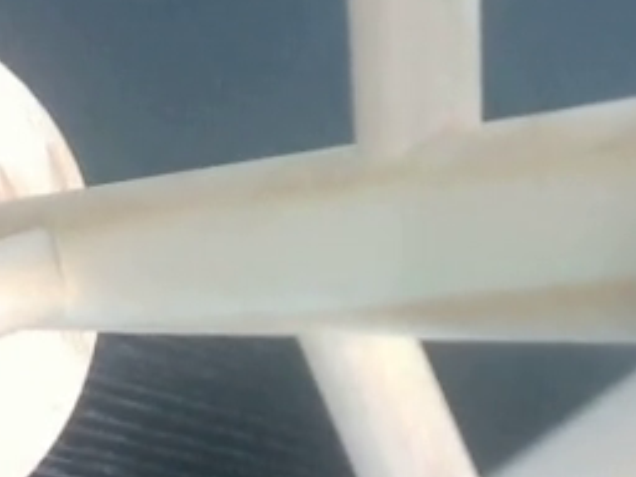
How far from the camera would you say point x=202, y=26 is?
About 399 mm from the camera.
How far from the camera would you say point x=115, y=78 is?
About 381 mm from the camera.
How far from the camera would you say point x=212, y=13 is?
About 401 mm from the camera.
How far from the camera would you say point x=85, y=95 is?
About 375 mm from the camera.
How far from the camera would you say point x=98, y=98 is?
About 377 mm from the camera.
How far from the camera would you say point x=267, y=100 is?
About 409 mm from the camera.
